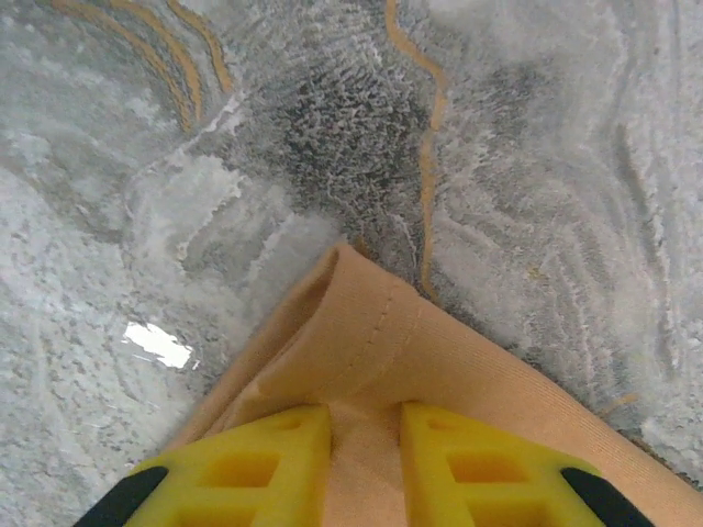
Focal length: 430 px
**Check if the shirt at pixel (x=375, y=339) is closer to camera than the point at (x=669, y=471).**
yep

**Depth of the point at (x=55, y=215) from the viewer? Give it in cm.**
7.8 centimetres

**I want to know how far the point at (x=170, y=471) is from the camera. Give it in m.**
0.063 metres

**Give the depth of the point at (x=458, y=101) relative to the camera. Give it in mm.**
77 millimetres

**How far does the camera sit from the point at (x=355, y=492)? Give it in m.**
0.097 metres

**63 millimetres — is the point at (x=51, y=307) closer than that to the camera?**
nope

